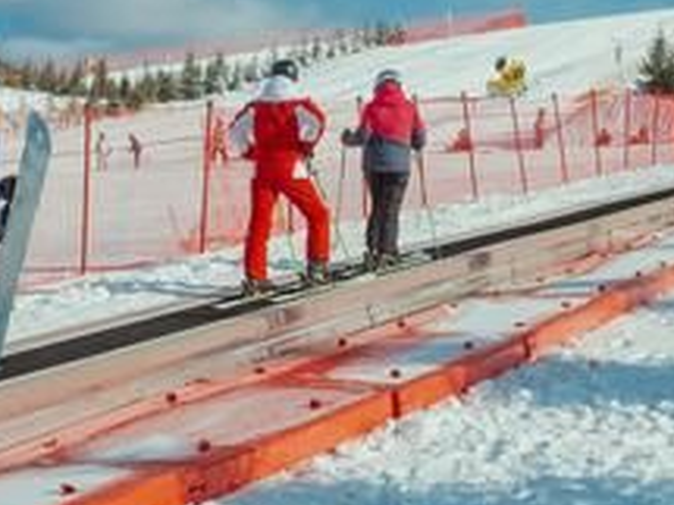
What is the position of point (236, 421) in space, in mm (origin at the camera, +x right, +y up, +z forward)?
(-557, -926, 8036)

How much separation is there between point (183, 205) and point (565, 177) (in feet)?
30.9

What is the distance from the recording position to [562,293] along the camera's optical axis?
13837mm

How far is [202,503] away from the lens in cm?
657

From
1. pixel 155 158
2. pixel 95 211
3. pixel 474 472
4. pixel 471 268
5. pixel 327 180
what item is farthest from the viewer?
pixel 155 158

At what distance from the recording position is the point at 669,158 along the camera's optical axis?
143 ft

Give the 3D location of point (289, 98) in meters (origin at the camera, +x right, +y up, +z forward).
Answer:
(-0.40, 1.29, 12.23)

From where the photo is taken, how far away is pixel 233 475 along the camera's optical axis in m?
6.82

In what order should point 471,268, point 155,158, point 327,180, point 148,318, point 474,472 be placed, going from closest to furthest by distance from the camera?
point 474,472 → point 148,318 → point 471,268 → point 327,180 → point 155,158

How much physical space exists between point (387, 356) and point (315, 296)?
47.3 inches

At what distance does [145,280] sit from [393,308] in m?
2.99

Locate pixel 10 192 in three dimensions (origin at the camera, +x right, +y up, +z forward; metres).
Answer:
(-1.92, 0.34, 8.40)

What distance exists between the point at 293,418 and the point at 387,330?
12.8 feet

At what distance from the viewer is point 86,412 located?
325 inches

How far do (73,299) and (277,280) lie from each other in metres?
1.87

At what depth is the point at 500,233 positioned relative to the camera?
17367mm

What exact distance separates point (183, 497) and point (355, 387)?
2.60 m

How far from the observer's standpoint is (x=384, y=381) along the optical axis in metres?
9.17

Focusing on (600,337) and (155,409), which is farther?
(600,337)

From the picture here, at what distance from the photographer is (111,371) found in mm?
8578

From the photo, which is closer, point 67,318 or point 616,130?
point 67,318

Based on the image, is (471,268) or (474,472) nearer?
(474,472)

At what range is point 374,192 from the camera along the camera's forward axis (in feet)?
44.7
